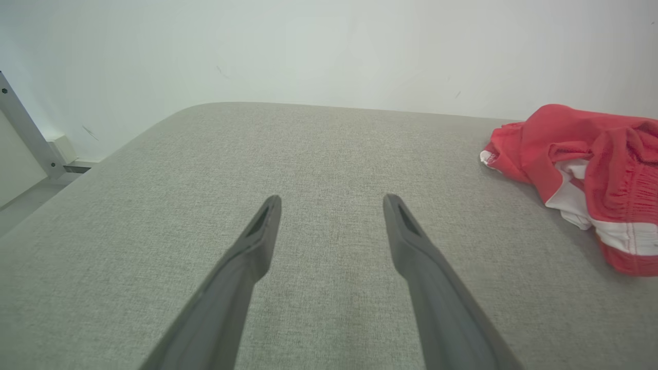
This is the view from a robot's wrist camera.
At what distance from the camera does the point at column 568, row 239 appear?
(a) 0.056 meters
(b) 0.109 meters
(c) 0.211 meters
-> c
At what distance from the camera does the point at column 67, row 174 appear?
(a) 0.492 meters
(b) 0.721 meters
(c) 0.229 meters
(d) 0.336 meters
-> b
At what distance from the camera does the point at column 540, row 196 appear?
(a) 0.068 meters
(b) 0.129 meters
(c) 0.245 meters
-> c
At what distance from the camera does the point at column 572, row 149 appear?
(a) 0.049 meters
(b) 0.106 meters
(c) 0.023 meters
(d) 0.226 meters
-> d
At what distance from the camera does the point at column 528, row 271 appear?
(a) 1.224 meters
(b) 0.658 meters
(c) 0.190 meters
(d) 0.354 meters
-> c
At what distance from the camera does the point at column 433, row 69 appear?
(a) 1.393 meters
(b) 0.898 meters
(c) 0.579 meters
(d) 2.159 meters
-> c
